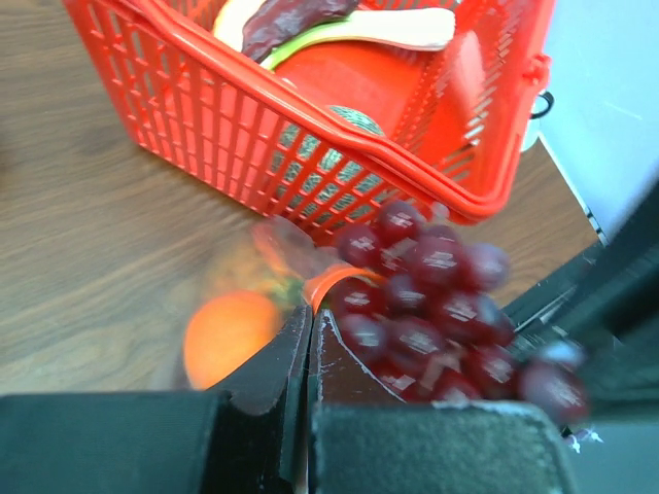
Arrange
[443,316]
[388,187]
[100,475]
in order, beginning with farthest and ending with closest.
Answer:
1. [388,187]
2. [443,316]
3. [100,475]

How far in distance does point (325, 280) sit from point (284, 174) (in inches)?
7.23

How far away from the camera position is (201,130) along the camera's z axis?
1.026ft

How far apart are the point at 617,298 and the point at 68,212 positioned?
427mm

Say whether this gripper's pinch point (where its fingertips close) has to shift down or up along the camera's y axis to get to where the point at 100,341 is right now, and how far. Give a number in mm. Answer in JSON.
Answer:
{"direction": "down", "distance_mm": 57}

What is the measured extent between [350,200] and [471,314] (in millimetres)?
183

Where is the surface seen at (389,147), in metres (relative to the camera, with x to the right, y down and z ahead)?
(0.030, -0.058, 0.226)

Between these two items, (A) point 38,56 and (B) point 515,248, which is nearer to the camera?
(A) point 38,56

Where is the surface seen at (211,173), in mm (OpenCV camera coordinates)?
(-120, -74, 385)

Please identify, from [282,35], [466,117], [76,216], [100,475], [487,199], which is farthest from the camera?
[282,35]

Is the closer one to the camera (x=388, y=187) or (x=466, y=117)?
(x=388, y=187)

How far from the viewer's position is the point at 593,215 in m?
0.663

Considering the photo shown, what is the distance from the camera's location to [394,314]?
16.2 cm

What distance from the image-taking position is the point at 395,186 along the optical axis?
0.250 m

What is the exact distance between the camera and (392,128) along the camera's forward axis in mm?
534

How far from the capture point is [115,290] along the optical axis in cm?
37.1

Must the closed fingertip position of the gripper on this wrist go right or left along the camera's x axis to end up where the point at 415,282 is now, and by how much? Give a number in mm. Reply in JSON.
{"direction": "right", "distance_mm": 39}

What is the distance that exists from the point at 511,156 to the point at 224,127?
0.676ft

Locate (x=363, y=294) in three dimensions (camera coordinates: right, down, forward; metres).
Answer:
(0.011, 0.018, 0.165)

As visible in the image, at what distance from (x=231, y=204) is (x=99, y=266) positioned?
0.459 ft

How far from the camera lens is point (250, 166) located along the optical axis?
0.333 m

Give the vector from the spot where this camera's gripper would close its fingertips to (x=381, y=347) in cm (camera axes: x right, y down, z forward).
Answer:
(2.5, 1.2, 0.3)

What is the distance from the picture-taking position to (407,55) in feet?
1.909

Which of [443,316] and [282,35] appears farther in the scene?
[282,35]

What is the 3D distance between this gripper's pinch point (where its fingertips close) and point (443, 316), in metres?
0.049

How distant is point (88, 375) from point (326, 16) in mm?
476

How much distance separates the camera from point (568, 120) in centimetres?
65.7
